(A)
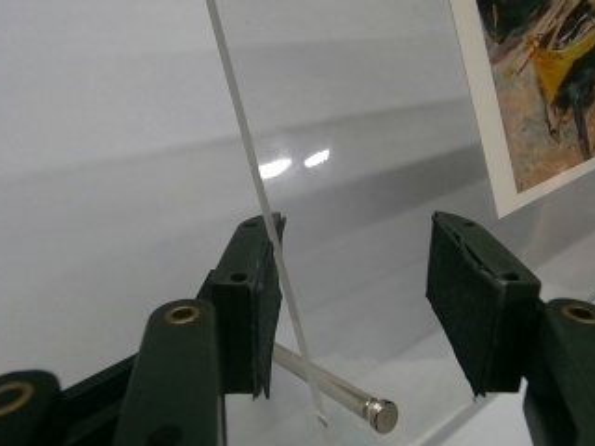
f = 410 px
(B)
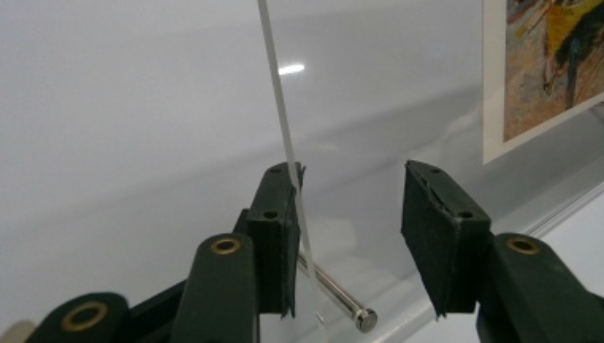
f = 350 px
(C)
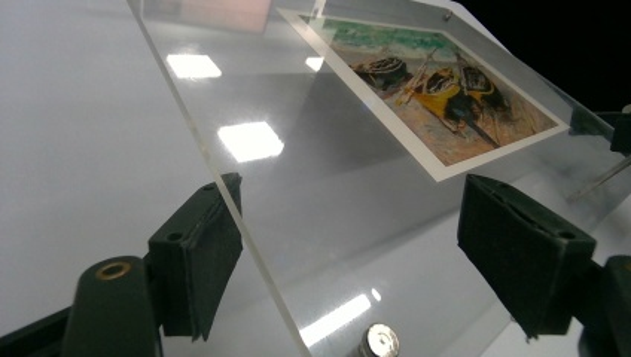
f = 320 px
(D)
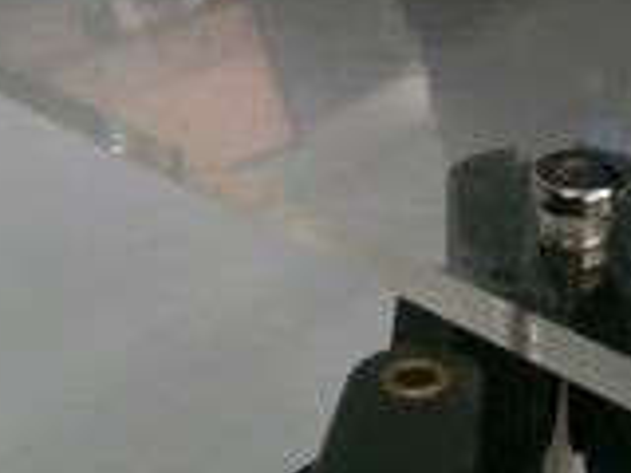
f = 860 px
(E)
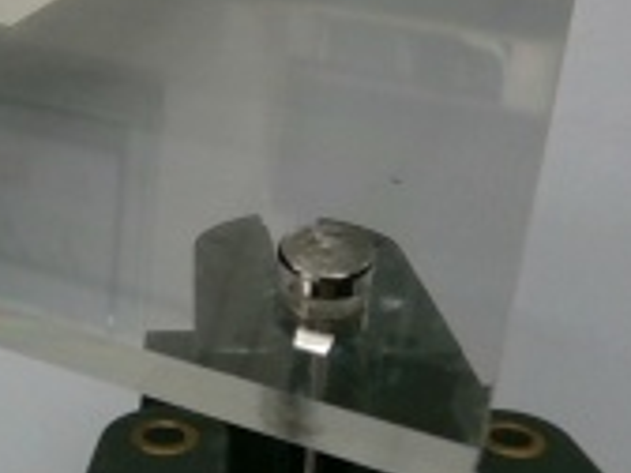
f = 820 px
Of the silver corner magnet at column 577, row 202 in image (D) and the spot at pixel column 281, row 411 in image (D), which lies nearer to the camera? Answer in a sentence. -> In the comparison between the silver corner magnet at column 577, row 202 in image (D) and the spot at pixel column 281, row 411 in image (D), the closer to the camera is the silver corner magnet at column 577, row 202 in image (D).
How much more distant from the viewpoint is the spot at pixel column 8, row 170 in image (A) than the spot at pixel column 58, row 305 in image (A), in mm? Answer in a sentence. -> Along the depth axis, the spot at pixel column 8, row 170 in image (A) lies beyond the spot at pixel column 58, row 305 in image (A) by 34 mm.
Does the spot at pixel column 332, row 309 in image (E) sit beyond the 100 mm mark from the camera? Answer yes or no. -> No.
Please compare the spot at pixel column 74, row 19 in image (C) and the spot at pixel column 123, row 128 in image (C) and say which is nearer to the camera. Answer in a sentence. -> Comparing the spot at pixel column 74, row 19 in image (C) and the spot at pixel column 123, row 128 in image (C), the smaller distance from the camera belongs to the spot at pixel column 123, row 128 in image (C).
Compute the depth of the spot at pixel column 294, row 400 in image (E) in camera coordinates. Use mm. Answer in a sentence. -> Measured from the camera, the spot at pixel column 294, row 400 in image (E) is 72 mm away.
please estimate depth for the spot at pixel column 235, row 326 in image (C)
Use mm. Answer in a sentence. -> Along the camera's viewing axis, the spot at pixel column 235, row 326 in image (C) is 122 mm out.
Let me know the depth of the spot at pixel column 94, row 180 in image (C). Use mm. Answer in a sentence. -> The distance from the camera to the spot at pixel column 94, row 180 in image (C) comes out to 132 mm.
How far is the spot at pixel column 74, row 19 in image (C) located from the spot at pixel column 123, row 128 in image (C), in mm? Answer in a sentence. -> The spot at pixel column 123, row 128 in image (C) lies at a distance from the spot at pixel column 74, row 19 in image (C) of about 84 mm.
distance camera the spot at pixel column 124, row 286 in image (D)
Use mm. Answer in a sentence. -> From where the picture was taken, the spot at pixel column 124, row 286 in image (D) is about 159 mm away.
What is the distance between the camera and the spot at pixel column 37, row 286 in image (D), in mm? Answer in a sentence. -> Relative to the camera, the spot at pixel column 37, row 286 in image (D) sits at a depth of 158 mm.
